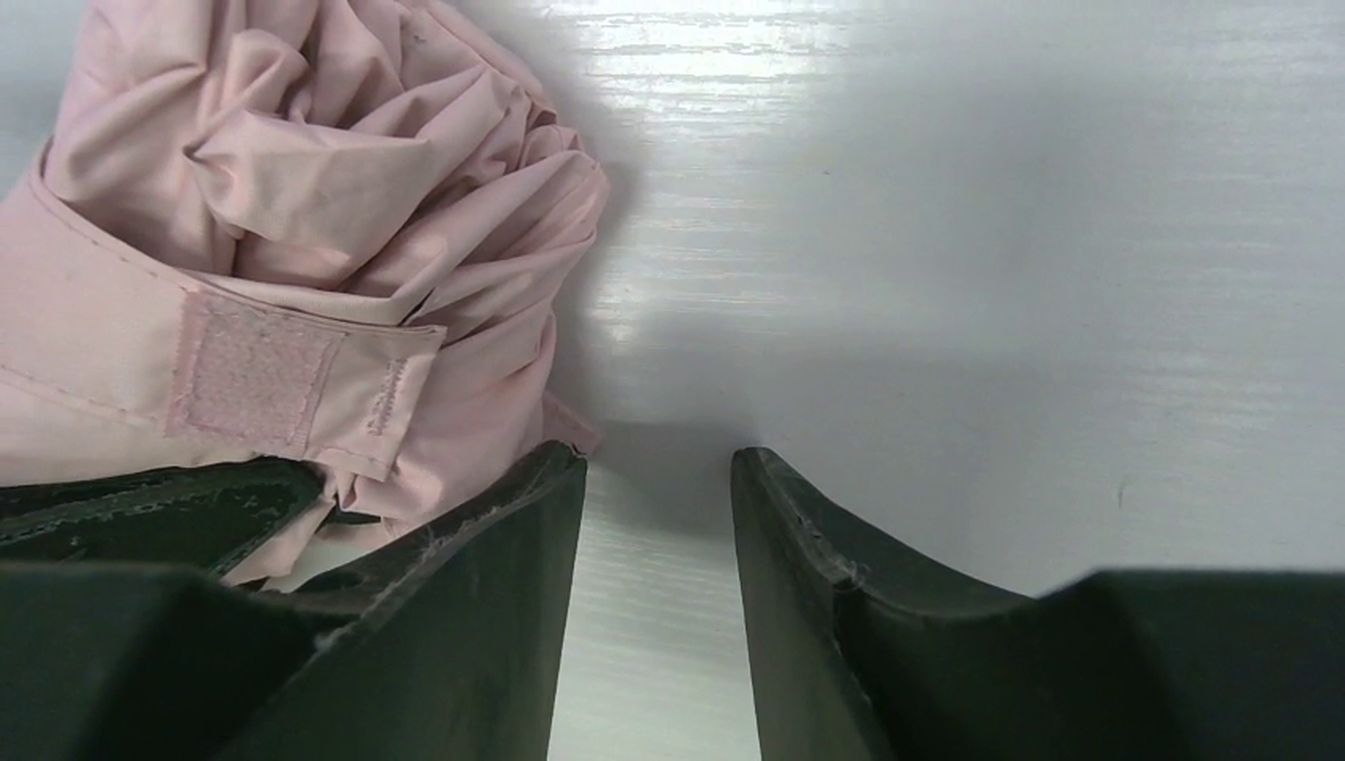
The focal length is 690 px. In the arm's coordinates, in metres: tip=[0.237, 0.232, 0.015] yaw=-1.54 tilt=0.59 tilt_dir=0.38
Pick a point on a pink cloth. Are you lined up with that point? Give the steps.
Pink cloth: pixel (300, 210)
Spot straight below the gripper: (662, 449)
Error right in the image ≈ -0.039 m
Error up in the image ≈ 0.057 m
Image right, in the arm's axes = (cos(yaw), sin(yaw)) = (cos(-1.54), sin(-1.54)) = (0.031, -1.000)
Image up, in the arm's axes = (-sin(yaw), cos(yaw)) = (1.000, 0.031)
Move = error right × image right + error up × image up = -0.039 × (0.031, -1.000) + 0.057 × (1.000, 0.031) = (0.056, 0.041) m
New position = tip + move = (0.237, 0.232) + (0.056, 0.041) = (0.293, 0.273) m
Length of the move = √(0.056² + 0.041²) = 0.069 m
Lined up (within 0.02 m)? 0.069 ≥ 0.02, so no
